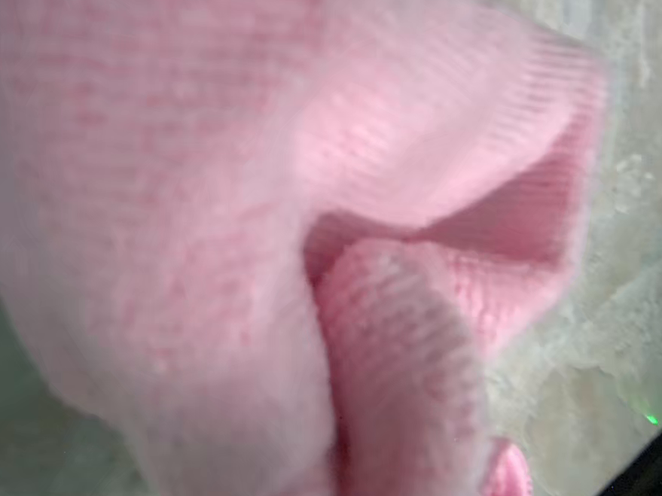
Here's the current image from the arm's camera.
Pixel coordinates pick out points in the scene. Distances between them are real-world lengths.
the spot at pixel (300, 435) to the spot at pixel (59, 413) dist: 58 millimetres
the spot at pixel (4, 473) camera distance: 100 millimetres
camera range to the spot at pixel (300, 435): 73 millimetres
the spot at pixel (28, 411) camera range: 99 millimetres
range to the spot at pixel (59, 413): 101 millimetres
